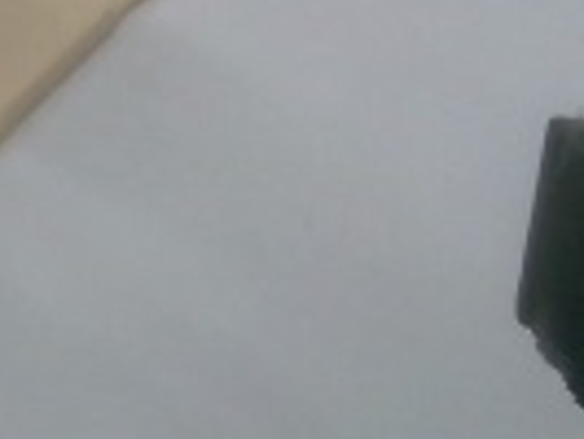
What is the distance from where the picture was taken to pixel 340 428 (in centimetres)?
23.5

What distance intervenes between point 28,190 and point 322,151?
3.50 inches

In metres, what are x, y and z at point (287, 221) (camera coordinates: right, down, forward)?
(-0.002, 0.000, 0.276)

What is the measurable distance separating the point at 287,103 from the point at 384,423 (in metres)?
0.11

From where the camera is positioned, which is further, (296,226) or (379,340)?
(296,226)

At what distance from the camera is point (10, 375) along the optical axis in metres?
0.24

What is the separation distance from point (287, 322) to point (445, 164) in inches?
2.86

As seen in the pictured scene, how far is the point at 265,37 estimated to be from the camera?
1.084ft

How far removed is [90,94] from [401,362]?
0.432 ft

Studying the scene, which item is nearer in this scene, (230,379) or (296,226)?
(230,379)

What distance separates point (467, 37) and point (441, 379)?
133 millimetres

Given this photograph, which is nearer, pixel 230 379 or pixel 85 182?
pixel 230 379

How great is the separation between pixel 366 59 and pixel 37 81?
109 mm

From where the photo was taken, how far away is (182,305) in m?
0.26

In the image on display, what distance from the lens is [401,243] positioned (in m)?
0.27

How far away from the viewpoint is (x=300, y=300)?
0.26 metres

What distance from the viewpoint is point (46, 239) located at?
0.27 m

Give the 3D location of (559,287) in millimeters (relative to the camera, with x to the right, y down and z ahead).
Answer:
(25, 6, 104)

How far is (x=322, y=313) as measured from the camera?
0.26 meters

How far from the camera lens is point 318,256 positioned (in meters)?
0.27

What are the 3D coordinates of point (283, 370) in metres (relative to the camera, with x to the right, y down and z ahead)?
(-0.004, 0.037, 0.245)
